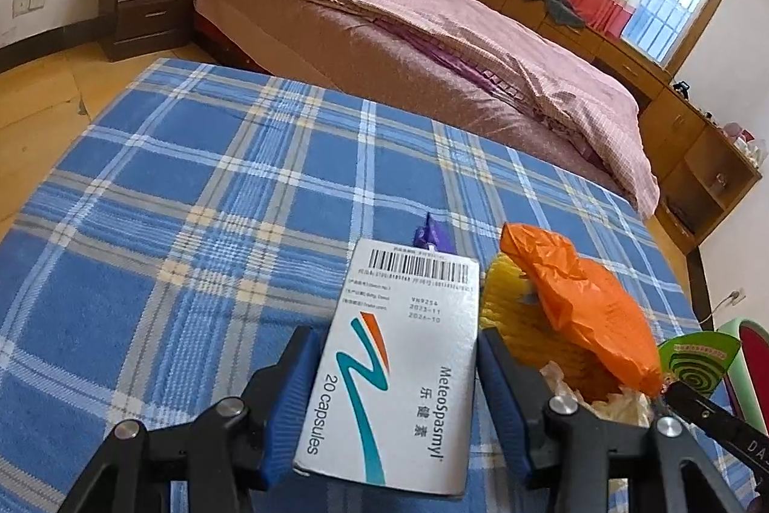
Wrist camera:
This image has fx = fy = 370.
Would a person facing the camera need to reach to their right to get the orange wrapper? no
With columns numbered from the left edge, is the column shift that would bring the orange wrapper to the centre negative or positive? negative
